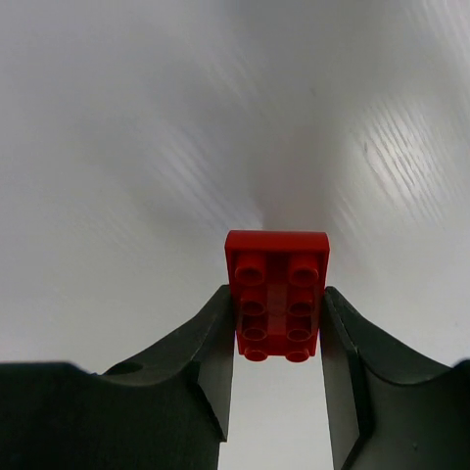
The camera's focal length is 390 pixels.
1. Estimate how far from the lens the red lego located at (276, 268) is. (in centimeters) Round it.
13
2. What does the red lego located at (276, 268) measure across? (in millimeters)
31
